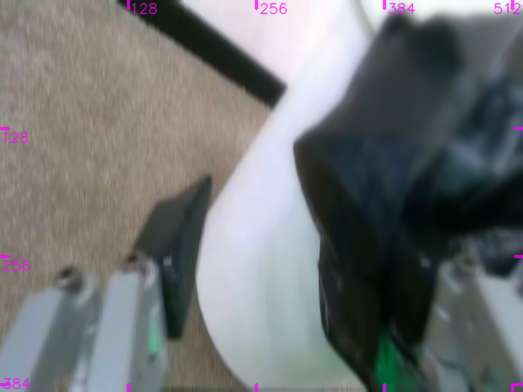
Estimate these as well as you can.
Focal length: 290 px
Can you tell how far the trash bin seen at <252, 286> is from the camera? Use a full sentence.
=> Relative to the camera, the trash bin seen at <252, 286> sits at a depth of 274 millimeters.
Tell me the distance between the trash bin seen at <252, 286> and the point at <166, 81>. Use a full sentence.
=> The trash bin seen at <252, 286> and the point at <166, 81> sit about 300 millimeters from each other.
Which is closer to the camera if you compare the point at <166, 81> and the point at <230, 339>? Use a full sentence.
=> Checking the point at <166, 81> against the point at <230, 339>, the one with less depth is the point at <230, 339>.
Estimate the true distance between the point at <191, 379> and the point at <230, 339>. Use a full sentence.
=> The direct distance between the point at <191, 379> and the point at <230, 339> works out to 46 millimeters.
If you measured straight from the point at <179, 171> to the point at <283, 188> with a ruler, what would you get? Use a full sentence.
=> The straight-line distance between the point at <179, 171> and the point at <283, 188> is 196 millimeters.
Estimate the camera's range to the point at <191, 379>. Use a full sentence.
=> Seen from the camera, the point at <191, 379> lies at a depth of 278 millimeters.
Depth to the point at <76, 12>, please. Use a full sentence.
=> The range from the camera to the point at <76, 12> is 387 millimeters.
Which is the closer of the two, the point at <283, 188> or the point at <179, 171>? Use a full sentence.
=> Of the point at <283, 188> and the point at <179, 171>, nearest the camera position is the point at <283, 188>.
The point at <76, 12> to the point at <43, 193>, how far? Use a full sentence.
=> The point at <76, 12> and the point at <43, 193> sit about 220 millimeters from each other.
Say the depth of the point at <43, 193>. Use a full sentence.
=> The camera is separated from the point at <43, 193> by 271 millimeters.
